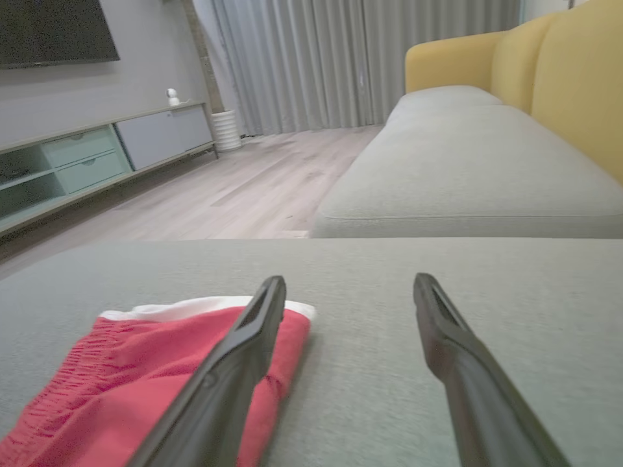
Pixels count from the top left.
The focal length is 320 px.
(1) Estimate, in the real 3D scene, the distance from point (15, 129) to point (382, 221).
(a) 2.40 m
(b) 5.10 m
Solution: (a) 2.40 m
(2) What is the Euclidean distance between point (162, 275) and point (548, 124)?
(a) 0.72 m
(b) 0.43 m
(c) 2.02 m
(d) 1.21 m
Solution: (d) 1.21 m
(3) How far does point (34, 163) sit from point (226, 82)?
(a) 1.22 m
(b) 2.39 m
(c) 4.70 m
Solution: (b) 2.39 m
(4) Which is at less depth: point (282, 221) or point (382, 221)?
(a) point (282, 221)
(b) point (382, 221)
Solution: (b) point (382, 221)
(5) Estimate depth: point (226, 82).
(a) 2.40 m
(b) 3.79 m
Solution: (b) 3.79 m
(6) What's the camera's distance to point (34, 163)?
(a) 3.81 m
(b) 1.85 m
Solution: (b) 1.85 m
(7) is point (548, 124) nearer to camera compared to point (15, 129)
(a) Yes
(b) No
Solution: (a) Yes
